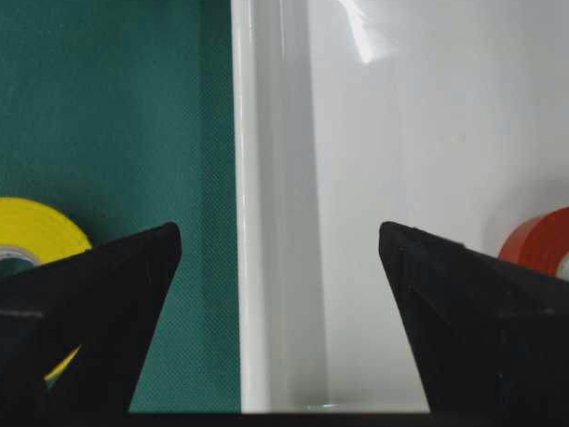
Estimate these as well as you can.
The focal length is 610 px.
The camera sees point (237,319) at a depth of 10 in.
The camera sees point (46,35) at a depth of 11 in.
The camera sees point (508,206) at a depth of 12 in.
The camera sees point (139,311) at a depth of 5 in.
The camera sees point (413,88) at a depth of 12 in.
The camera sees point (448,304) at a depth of 4 in.
